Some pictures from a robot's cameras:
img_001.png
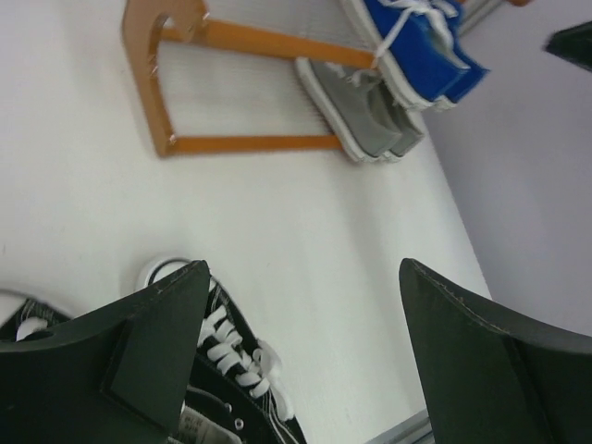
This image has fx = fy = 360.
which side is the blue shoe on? right
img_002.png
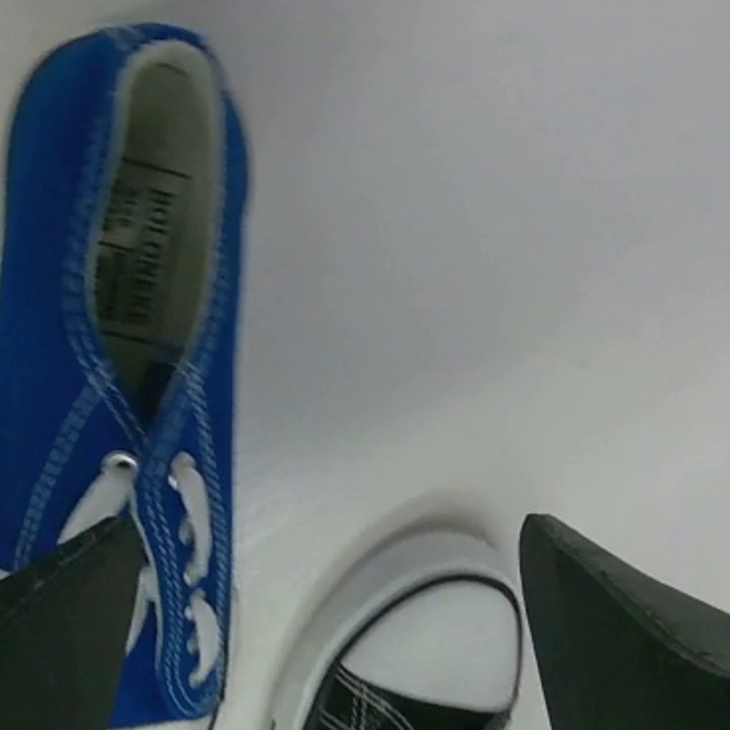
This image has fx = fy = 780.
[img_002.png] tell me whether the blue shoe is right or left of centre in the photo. left
